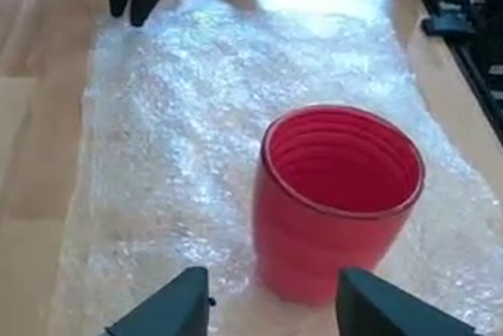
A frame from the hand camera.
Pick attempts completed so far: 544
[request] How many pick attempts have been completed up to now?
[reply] 544 pick attempts
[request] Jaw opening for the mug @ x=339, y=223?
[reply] approximately 8.2 centimeters
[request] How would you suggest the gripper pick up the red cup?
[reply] Close the fingers gently around its sides so it isn't squashed or tipped over.
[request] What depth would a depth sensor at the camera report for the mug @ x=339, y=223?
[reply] approximately 26.6 centimeters
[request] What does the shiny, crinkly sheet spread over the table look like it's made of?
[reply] Clear plastic, like bubble wrap
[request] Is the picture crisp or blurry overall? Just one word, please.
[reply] Blurry
